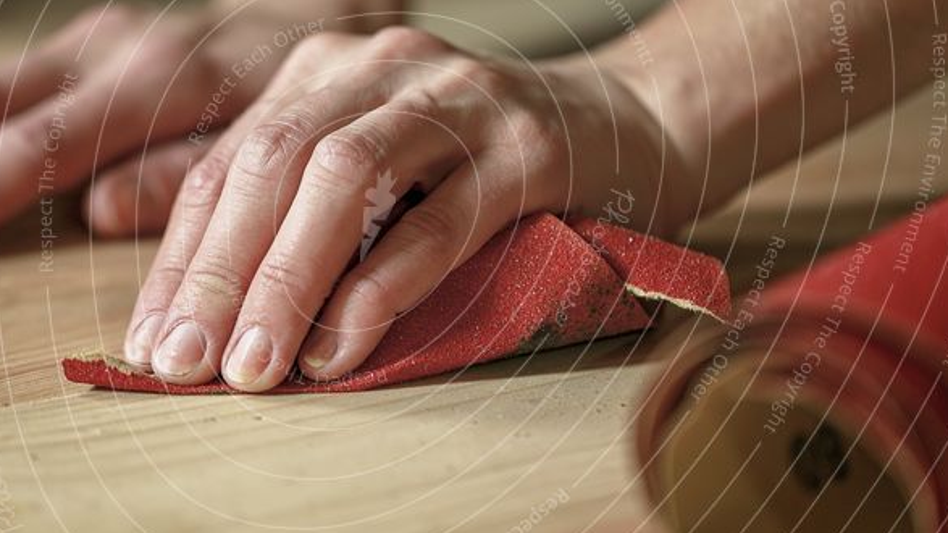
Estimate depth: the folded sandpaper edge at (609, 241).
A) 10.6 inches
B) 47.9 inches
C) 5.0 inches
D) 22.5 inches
D) 22.5 inches
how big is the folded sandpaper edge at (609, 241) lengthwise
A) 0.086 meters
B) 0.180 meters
B) 0.180 meters
